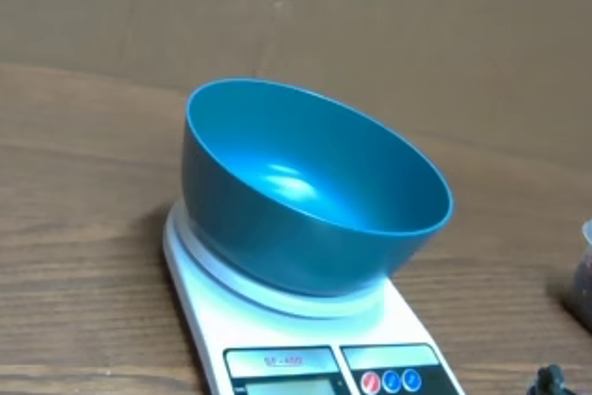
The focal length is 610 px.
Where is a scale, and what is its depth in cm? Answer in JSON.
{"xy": [336, 392], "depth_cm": 31.7}
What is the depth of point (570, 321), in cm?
49.8
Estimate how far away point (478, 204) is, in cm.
63.8
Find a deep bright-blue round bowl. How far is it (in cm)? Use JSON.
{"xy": [353, 193], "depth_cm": 43.4}
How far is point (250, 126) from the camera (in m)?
0.421
